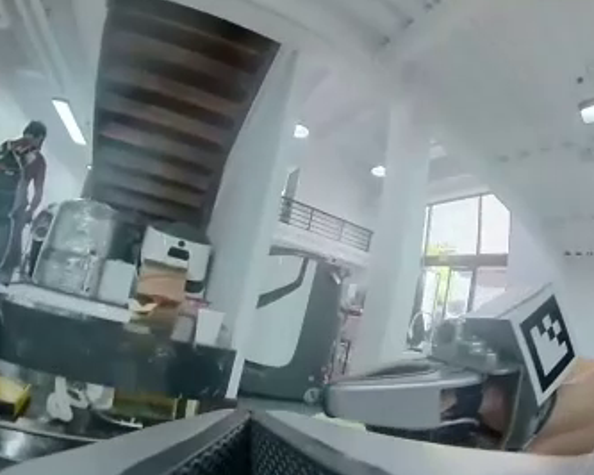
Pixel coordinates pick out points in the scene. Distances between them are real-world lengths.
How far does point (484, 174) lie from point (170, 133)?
129.08 inches

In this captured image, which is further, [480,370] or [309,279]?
[309,279]

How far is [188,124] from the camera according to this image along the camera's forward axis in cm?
203.3

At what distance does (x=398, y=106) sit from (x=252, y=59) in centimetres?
113.7

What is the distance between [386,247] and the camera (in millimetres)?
1699

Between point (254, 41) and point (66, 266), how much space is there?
204.9cm

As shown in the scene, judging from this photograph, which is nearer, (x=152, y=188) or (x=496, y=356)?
(x=496, y=356)

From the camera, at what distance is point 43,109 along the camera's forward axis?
199.1cm

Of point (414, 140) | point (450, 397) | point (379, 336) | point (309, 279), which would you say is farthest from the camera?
point (414, 140)

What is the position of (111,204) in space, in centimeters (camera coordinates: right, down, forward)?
(-183.3, -38.0, 233.2)

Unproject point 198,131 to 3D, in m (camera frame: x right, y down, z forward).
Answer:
(-0.783, -0.897, 2.094)

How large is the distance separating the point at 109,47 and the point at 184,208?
158.6 cm

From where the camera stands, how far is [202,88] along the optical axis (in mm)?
1864

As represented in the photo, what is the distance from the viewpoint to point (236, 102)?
2001 millimetres

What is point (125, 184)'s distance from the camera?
2.245 metres

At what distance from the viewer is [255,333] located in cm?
161.6

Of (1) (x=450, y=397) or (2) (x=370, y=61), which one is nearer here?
(1) (x=450, y=397)

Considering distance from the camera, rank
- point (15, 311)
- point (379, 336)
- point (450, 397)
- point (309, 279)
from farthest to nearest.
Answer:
point (309, 279) → point (379, 336) → point (15, 311) → point (450, 397)

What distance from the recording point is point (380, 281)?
5.339 ft

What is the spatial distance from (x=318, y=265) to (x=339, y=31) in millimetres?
1604

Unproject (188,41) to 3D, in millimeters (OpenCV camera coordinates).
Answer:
(-682, -1356, 1569)

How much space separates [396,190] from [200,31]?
1.678 meters

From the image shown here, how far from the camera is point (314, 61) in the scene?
5.569 feet
